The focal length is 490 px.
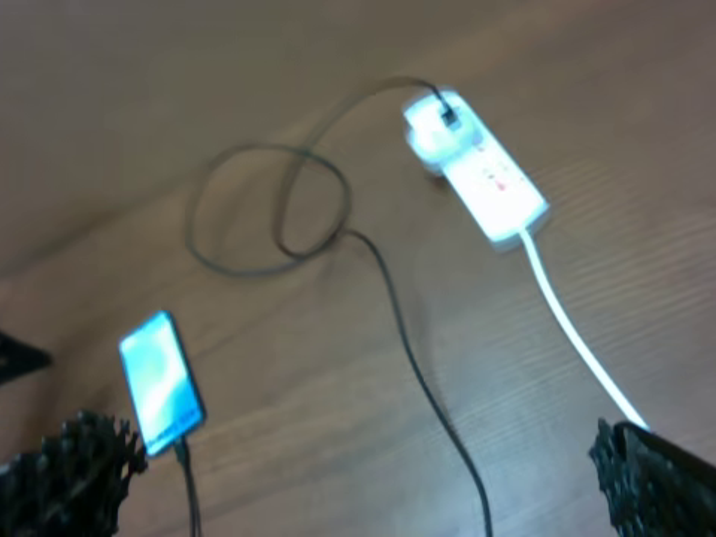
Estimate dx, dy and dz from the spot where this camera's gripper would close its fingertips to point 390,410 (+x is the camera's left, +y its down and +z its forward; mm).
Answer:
(-27, 96, 347)

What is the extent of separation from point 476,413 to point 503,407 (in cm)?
2.3

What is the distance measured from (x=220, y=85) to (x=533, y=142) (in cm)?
38.7

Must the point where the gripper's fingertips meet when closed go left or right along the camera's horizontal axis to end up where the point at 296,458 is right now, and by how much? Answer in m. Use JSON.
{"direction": "left", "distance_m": 0.060}

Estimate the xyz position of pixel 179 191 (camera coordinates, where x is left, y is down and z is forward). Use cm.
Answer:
(25.5, -11.0, 69.9)

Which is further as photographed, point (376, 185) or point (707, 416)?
point (376, 185)

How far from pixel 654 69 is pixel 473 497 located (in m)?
0.461

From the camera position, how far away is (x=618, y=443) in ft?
0.291

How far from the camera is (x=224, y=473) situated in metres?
0.477

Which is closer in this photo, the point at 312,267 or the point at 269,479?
the point at 269,479

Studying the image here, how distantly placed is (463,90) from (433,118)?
0.077m

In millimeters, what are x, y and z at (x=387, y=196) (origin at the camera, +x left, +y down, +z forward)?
(-34, -82, 553)

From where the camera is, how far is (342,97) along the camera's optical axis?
65.9 centimetres

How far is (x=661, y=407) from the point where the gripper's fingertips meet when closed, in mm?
358

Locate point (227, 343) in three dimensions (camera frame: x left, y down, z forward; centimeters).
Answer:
(14.6, 8.4, 54.7)

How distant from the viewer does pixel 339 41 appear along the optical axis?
0.609 meters

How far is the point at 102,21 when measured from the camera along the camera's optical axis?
51.6cm

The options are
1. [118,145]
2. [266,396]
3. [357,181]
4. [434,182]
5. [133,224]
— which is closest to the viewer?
[266,396]

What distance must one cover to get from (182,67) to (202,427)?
0.414m

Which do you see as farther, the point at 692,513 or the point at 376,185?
the point at 376,185

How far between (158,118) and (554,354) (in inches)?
21.44

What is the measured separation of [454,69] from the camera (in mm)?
602

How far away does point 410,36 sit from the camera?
24.78 inches

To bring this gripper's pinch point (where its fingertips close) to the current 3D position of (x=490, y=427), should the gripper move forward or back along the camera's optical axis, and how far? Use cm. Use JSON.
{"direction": "forward", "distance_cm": 30.7}

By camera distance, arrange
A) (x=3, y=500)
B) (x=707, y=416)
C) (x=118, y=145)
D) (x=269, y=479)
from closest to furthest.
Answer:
(x=3, y=500)
(x=707, y=416)
(x=269, y=479)
(x=118, y=145)

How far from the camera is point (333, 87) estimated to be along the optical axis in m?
0.660

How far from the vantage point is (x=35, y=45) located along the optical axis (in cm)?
51.6
